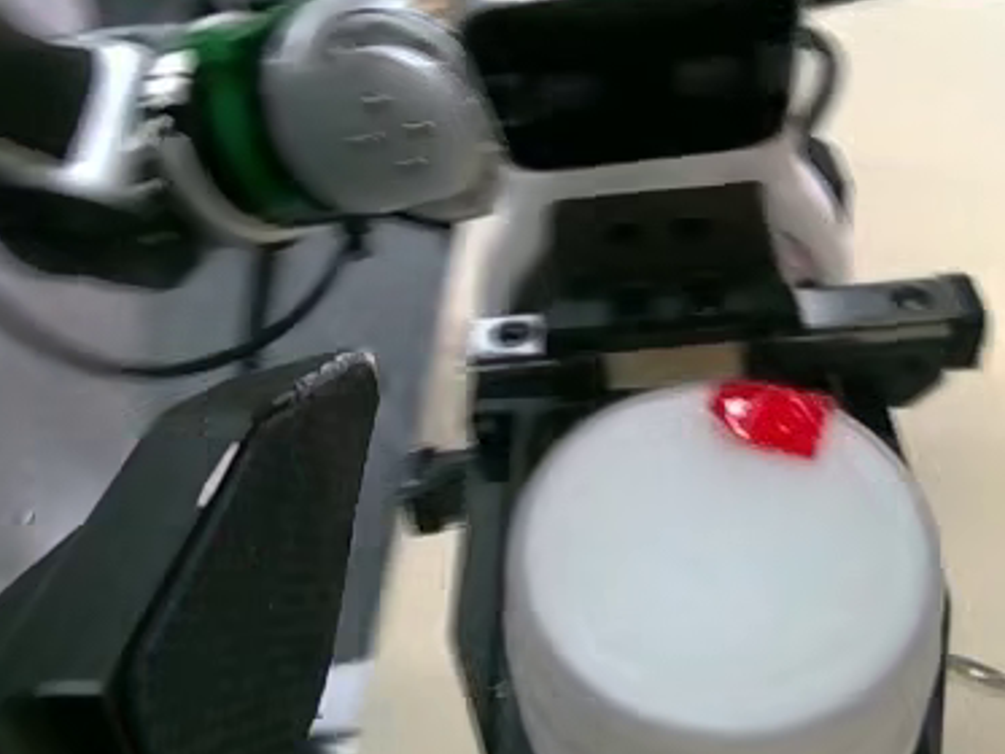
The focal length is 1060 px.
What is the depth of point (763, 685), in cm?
7.7
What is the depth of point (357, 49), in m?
0.249
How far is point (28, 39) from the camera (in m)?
0.278
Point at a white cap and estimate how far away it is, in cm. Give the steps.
Location: (726, 604)
Edge pixels: (508, 619), (939, 642)
Span in pixels = √((939 - 508)² + (642 - 619)²) = 432 px
Real span ≈ 3.4 cm
Depth = focal length · real span / span in pixels = 1060 · 3.4 / 432 = 8.3 cm
